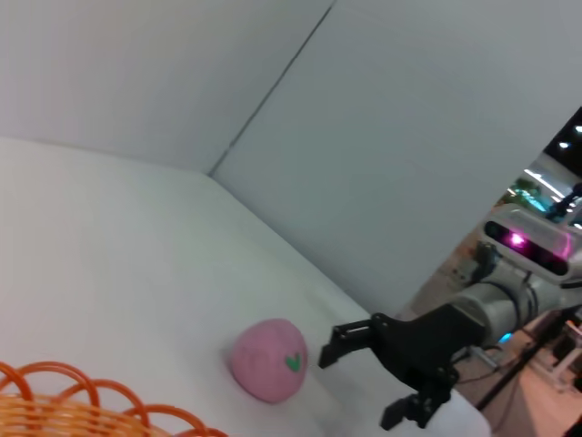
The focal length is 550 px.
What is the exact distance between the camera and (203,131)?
2.531 feet

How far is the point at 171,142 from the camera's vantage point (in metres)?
0.729

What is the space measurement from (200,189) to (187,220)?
0.151 metres

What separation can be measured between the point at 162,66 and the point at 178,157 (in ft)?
0.582

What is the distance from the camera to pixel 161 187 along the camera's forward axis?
685 millimetres

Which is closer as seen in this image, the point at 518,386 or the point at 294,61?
the point at 294,61

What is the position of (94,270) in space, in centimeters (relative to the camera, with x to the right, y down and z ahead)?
(-14.2, 3.7, 41.6)

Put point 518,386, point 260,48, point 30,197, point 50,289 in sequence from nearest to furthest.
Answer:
point 50,289 < point 30,197 < point 260,48 < point 518,386

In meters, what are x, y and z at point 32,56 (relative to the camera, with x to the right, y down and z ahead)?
(-0.215, -0.140, 0.478)

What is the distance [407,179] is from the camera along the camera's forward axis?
798 mm

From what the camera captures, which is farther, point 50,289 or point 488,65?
point 488,65

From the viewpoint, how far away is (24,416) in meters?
0.222

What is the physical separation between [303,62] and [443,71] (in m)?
0.203

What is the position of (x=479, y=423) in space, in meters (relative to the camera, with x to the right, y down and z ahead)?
(0.246, 0.256, 0.706)

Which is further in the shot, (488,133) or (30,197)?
(488,133)

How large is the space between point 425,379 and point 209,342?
17.8 cm

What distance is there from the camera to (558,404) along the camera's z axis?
419.3 cm

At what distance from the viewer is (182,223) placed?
0.623 m

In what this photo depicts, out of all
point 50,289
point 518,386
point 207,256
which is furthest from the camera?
point 518,386

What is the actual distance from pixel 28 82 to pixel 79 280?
0.209 metres

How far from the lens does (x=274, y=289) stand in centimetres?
63.3

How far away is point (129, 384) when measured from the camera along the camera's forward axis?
333mm

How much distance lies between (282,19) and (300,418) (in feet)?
1.705
